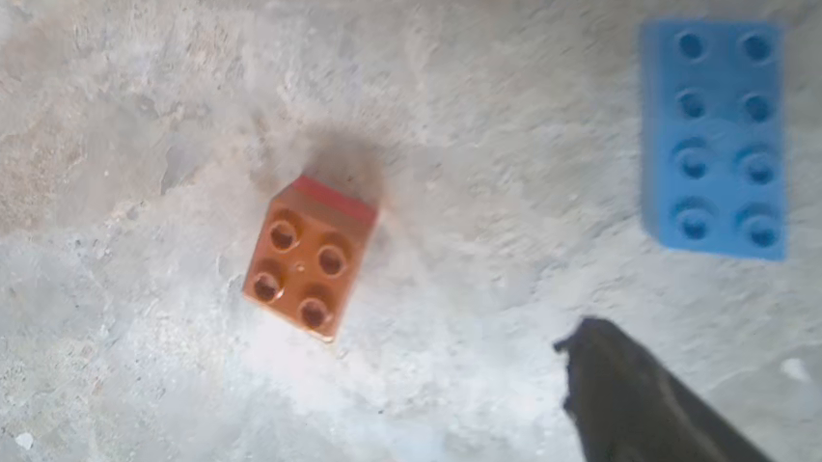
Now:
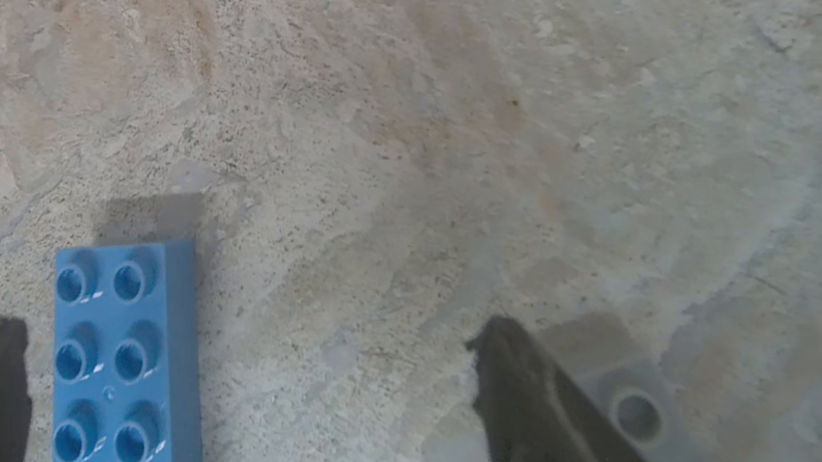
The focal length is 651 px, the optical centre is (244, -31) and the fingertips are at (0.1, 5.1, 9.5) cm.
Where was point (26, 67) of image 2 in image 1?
out of view
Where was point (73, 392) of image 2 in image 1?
[687, 130]
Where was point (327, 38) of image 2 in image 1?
out of view
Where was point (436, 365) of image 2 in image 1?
out of view
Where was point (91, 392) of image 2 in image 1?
[703, 131]
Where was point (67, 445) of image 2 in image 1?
[685, 168]
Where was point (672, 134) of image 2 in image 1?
out of view
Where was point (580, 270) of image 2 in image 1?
out of view
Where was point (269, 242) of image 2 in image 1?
out of view
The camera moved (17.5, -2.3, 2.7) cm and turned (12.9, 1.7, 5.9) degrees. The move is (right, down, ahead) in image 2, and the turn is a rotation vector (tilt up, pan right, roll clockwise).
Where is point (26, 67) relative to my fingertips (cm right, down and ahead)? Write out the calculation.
In image 1: out of view, so can't triangulate
Depth by eye ≈ 21.1 cm
Right of the camera ≈ -7.1 cm
Down from the camera ≈ 2.9 cm
Offset = (right, down, depth) - fingertips = (-7.1, 2.9, 21.1) - (0.1, 5.1, 9.5) = (-7.2, -2.2, 11.6) cm
If I closed now, would that point be between the fingertips? no
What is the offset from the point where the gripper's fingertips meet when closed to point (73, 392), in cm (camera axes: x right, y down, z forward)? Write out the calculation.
In image 1: (687, 130)
Lens distortion: small
With the camera's turn undone = (687, 130) rotated by (-12.9, -1.7, -5.9) degrees = (715, 242)
Parallax in x = 715 - 73 = 642 px
Pixels from centre = 715 - 244 = 471 px
Depth = (focal length × move right - pixels from centre × move ahead) / parallax = (651 × 17.5 - 471 × 2.7) / 642 = (11392.5 - 1271.7) / 642 = 10120.8 / 642 = 15.8 cm
Right of the camera ≈ -4.1 cm
Down from the camera ≈ 9.6 cm
Offset = (right, down, depth) - fingertips = (-4.1, 9.6, 15.8) - (0.1, 5.1, 9.5) = (-4.2, 4.5, 6.3) cm
If I closed now, would that point be between the fingertips? no
